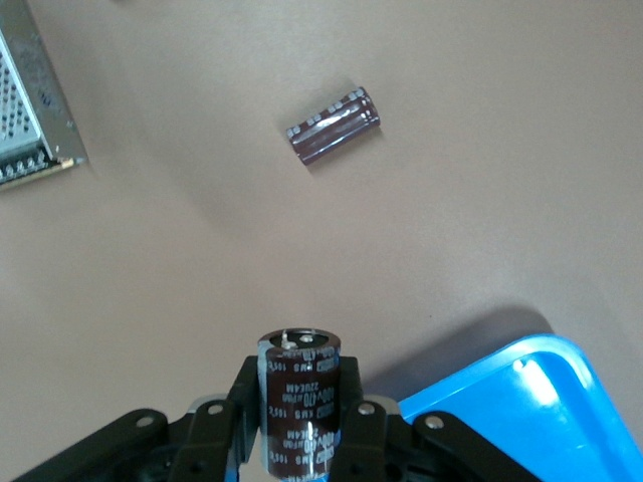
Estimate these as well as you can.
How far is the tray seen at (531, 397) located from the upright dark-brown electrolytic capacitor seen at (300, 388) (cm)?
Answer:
27.5 centimetres
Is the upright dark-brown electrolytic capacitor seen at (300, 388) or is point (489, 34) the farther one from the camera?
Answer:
Point (489, 34)
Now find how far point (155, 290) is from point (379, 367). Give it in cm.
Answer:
19.9 centimetres
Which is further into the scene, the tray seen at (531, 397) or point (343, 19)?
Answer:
The tray seen at (531, 397)
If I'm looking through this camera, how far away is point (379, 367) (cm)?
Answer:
32.7 centimetres
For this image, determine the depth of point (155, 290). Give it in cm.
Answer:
32.6 centimetres
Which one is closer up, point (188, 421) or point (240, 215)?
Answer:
Point (188, 421)
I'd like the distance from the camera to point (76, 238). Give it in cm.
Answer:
32.1 centimetres
